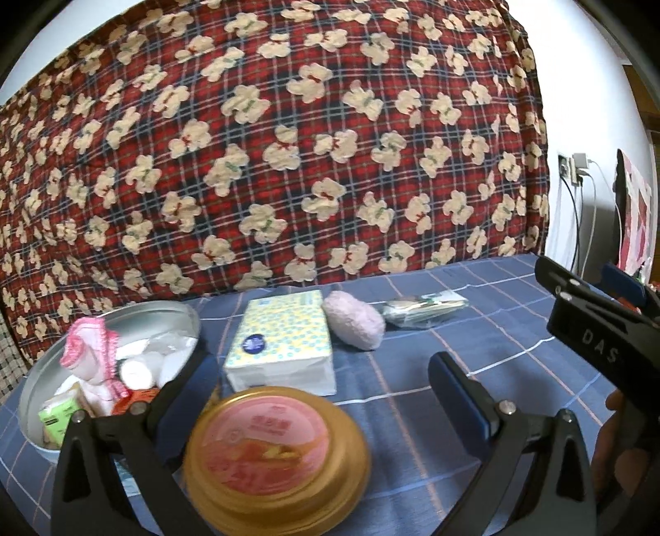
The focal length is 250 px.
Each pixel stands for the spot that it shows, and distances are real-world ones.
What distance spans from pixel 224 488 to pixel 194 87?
503 millimetres

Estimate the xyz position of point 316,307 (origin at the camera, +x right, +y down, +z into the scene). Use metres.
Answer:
(-0.007, 0.027, 0.267)

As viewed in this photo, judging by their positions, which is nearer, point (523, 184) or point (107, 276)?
point (107, 276)

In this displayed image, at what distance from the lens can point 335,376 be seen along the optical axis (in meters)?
0.239

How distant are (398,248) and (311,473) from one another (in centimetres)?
43.5

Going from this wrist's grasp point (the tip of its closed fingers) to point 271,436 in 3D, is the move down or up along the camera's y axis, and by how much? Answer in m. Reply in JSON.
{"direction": "down", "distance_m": 0.054}

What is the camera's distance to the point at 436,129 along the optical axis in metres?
0.390

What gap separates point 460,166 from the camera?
0.419m

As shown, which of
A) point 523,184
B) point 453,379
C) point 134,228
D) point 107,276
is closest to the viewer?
point 453,379

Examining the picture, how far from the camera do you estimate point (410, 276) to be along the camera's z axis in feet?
1.504

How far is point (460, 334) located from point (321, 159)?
1.093 ft

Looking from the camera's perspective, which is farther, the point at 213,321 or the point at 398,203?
the point at 398,203

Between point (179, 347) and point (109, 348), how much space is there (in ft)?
0.339

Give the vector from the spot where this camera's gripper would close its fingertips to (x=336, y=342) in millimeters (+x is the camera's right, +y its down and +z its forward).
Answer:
(17, 36, 162)

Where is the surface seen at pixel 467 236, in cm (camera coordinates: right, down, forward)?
(31.5, -10.1, 47.7)

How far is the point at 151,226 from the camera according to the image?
36.5 cm

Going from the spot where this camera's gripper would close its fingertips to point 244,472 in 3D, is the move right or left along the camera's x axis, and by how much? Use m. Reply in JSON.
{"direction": "left", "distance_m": 0.041}

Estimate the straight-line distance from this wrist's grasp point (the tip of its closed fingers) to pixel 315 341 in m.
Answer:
0.082

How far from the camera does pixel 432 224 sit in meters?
0.462

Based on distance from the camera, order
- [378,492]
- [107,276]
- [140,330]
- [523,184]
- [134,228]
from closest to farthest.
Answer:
[378,492] → [140,330] → [134,228] → [107,276] → [523,184]

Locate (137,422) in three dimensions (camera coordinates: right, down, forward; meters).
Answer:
(-0.059, 0.044, 0.054)

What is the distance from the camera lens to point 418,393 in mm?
203

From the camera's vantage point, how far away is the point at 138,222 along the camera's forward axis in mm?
356

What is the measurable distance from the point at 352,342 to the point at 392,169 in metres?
0.322

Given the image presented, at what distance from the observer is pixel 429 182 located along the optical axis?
1.408 feet

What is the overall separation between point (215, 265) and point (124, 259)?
0.196 metres

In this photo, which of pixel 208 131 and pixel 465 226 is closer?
pixel 208 131
